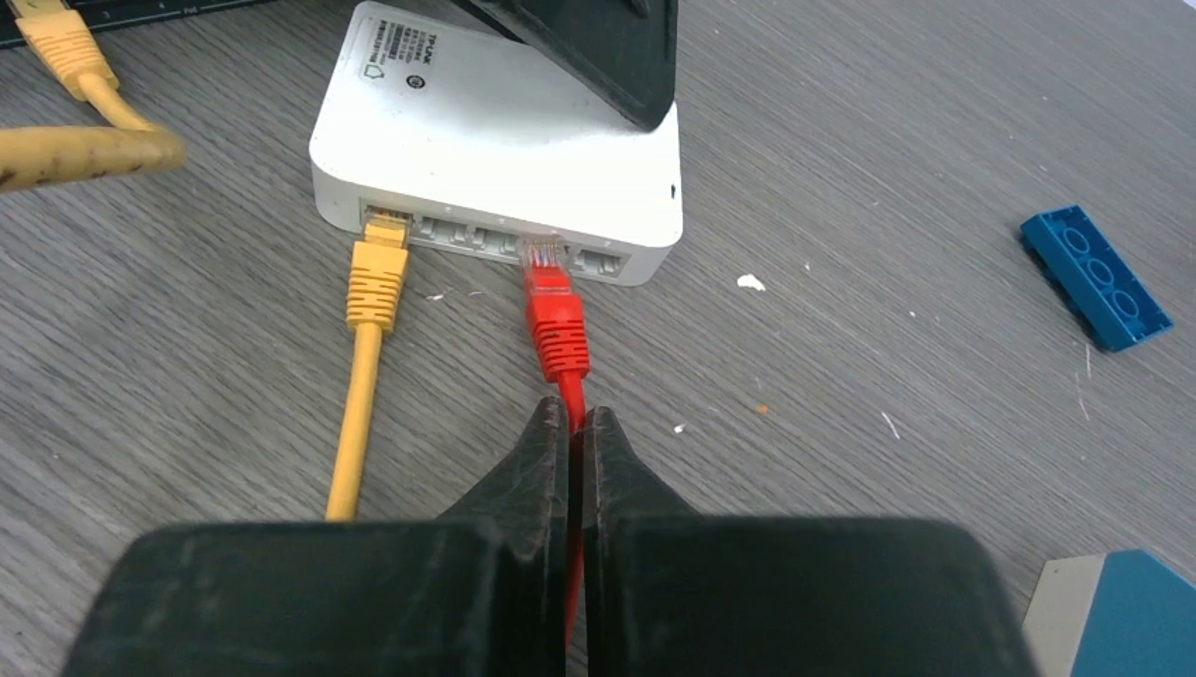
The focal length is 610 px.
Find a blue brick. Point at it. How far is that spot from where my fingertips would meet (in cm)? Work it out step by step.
Where the fingertips would meet: pixel (578, 420), depth ≈ 14.9 cm
Blue brick: pixel (1123, 313), depth ≈ 24.4 cm
Ahead = object depth − fingertip depth = 24.4 − 14.9 = 9.5 cm
Right of the fingertips ≈ 21.9 cm
Down from the fingertips ≈ -3.1 cm
Total distance = √(ahead² + right² + down²) = √(9.5² + 21.9² + (-3.1)²) = 24.1 cm
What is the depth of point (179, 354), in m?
0.143
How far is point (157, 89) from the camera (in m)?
0.173
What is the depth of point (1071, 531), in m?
0.202
